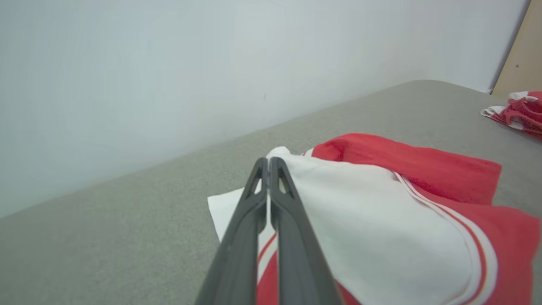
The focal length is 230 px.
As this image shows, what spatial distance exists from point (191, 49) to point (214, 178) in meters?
0.278

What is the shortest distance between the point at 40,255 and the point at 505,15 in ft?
4.923

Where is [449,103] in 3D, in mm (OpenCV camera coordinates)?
(358, -98, 449)

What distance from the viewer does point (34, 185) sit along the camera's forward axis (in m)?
0.412

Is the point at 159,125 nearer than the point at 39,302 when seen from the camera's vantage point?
No

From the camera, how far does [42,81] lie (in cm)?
34.7

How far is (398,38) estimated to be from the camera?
0.653 metres

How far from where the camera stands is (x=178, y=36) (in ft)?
1.337

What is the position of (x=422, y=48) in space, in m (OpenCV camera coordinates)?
(0.493, -0.339, 0.718)

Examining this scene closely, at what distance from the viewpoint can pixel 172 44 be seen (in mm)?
409

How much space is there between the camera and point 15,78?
328mm

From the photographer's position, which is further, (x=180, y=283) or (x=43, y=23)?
(x=43, y=23)

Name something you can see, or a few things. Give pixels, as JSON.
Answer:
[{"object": "beige panel", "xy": [538, 37]}]

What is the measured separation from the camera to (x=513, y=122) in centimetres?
34.6

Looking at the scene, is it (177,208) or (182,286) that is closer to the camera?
(182,286)

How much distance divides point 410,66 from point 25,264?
965mm

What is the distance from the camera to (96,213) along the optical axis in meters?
0.271

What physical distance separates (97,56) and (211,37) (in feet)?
0.669
